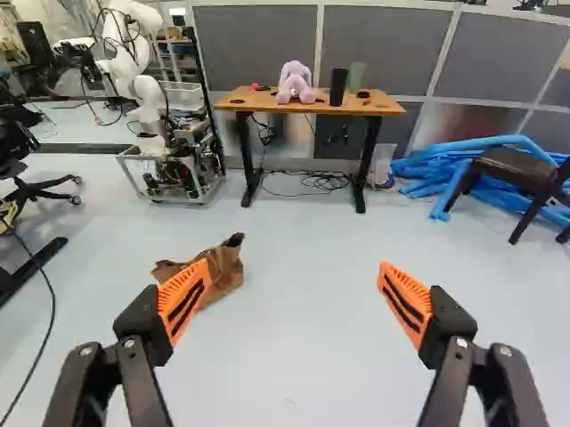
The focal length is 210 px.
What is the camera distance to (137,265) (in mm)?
1218

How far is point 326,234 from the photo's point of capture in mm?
1418

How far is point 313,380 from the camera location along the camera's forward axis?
0.823 metres

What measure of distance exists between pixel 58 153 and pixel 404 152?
3.760 meters

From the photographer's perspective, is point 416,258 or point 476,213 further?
point 476,213

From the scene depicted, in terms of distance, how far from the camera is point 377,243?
135.7 cm

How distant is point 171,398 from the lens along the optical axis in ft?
2.534

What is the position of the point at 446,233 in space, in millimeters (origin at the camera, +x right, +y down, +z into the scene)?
(1022, 77, 1420)

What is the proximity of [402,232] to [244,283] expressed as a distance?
1064 mm

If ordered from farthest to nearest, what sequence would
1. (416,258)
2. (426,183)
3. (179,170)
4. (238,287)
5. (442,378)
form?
1. (426,183)
2. (179,170)
3. (416,258)
4. (238,287)
5. (442,378)

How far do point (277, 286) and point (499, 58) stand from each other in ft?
7.182

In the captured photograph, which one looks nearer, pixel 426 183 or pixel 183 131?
pixel 183 131

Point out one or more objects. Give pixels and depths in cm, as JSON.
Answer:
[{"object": "wooden table", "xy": [312, 103], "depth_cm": 121.9}, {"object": "partitions", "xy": [383, 53], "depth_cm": 149.6}, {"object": "brown bag", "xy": [223, 272], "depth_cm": 102.7}, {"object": "floor", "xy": [294, 355], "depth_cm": 88.7}]

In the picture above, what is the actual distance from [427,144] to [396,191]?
1.735 feet

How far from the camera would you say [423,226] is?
58.12 inches

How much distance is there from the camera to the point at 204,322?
98.1 cm

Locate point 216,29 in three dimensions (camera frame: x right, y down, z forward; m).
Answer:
(-0.531, -1.329, 1.445)

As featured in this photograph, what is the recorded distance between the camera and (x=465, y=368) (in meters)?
0.094
